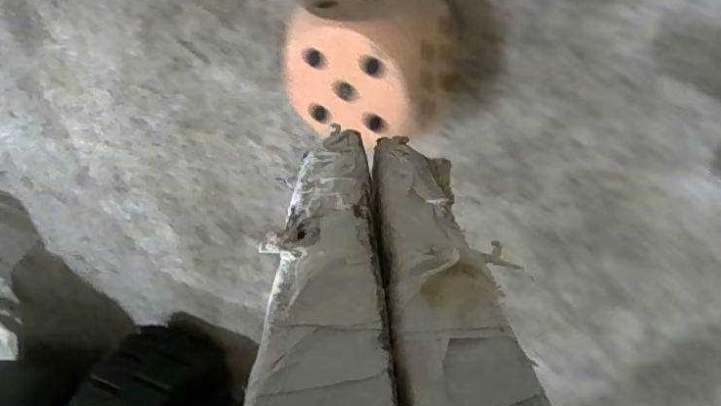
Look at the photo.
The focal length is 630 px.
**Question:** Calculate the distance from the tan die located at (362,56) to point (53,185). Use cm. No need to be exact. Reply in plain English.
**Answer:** About 30 centimeters.

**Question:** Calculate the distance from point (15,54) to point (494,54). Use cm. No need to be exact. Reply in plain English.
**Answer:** About 27 centimeters.

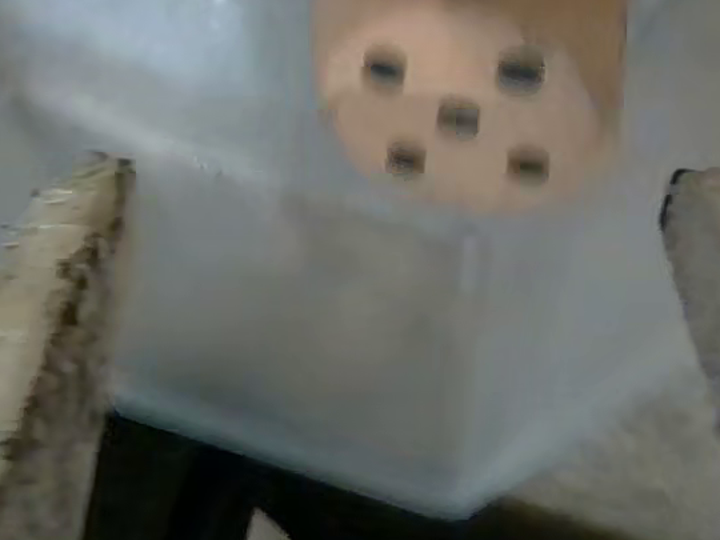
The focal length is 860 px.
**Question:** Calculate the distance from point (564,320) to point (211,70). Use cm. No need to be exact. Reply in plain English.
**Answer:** About 15 centimeters.

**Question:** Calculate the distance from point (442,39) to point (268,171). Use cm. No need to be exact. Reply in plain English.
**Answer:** About 15 centimeters.

